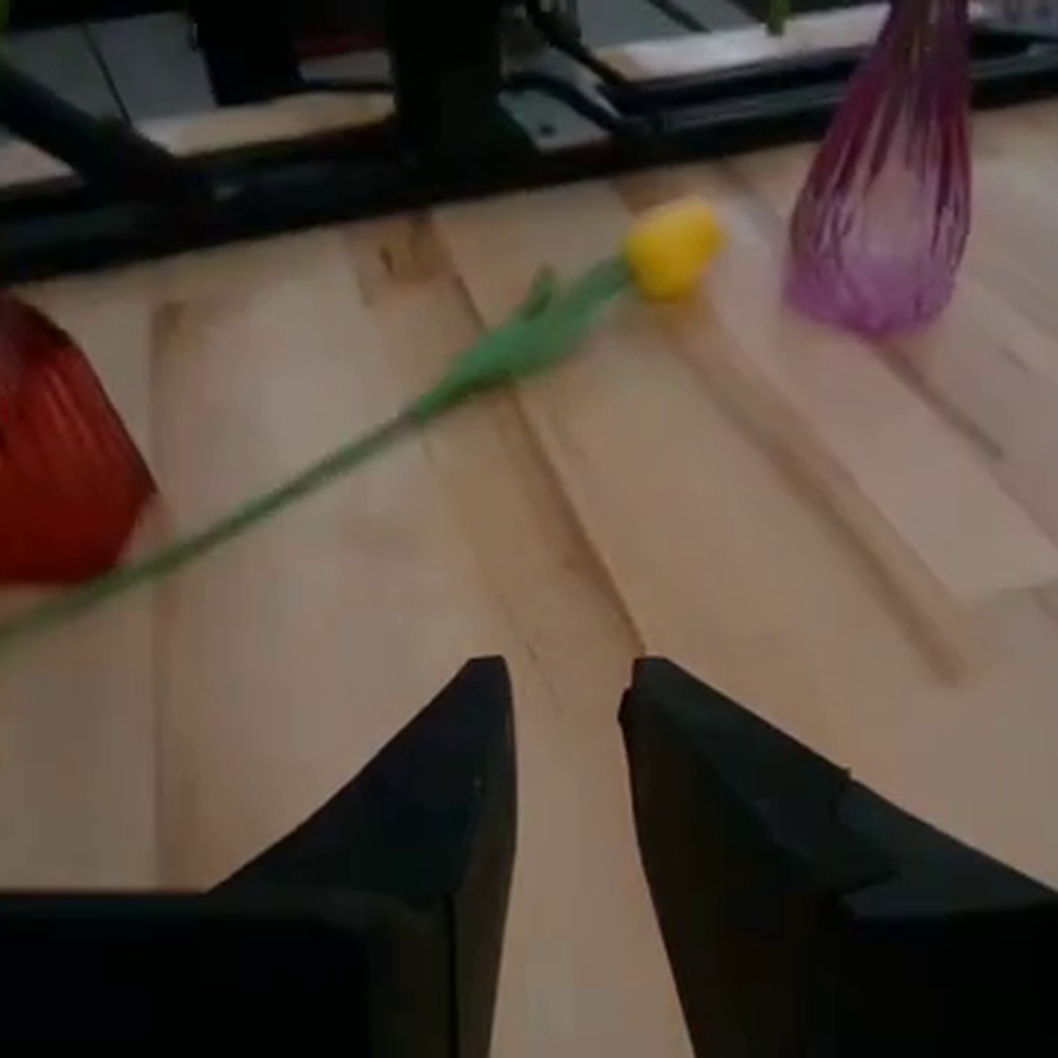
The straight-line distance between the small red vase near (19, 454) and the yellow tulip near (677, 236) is 10 inches.
